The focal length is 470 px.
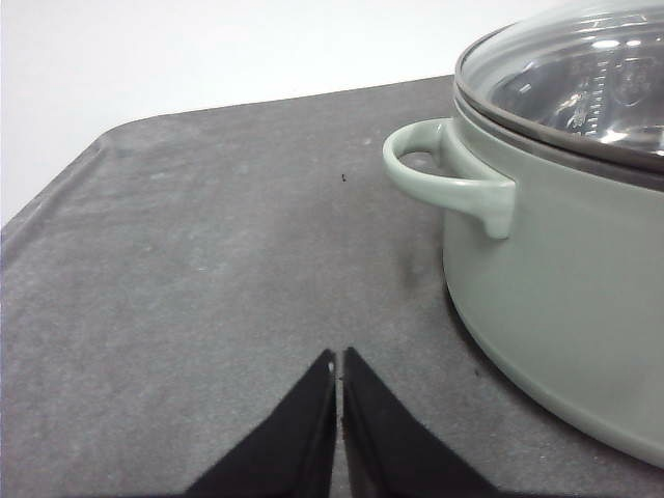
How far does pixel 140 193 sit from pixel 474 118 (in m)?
0.427

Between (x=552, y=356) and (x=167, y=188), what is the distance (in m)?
0.442

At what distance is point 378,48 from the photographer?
69.8cm

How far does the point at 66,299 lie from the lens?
1.215 feet

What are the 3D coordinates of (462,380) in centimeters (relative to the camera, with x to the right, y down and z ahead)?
(6.4, 7.2, 25.8)

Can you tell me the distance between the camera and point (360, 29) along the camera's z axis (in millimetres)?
683

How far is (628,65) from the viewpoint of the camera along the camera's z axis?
29.4 centimetres

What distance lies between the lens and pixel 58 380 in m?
0.299

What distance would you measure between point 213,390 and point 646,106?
32.5 cm

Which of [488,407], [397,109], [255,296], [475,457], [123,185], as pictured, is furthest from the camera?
[397,109]

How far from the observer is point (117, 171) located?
0.581 meters

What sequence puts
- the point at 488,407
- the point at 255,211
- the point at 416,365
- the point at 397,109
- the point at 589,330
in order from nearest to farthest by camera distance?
the point at 589,330 → the point at 488,407 → the point at 416,365 → the point at 255,211 → the point at 397,109

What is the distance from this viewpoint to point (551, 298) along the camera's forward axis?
179 mm

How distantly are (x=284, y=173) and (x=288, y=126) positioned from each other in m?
0.150

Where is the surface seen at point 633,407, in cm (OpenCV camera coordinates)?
(10.4, 5.7, 17.1)

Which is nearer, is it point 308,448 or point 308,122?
point 308,448

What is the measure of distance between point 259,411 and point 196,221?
239mm

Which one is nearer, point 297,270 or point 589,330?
point 589,330

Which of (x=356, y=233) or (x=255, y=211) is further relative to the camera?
(x=255, y=211)

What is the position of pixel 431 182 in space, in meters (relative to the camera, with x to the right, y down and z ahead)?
(0.033, -0.026, 0.182)

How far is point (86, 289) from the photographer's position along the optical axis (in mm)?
378

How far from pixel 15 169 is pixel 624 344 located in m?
0.895

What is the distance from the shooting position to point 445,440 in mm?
230
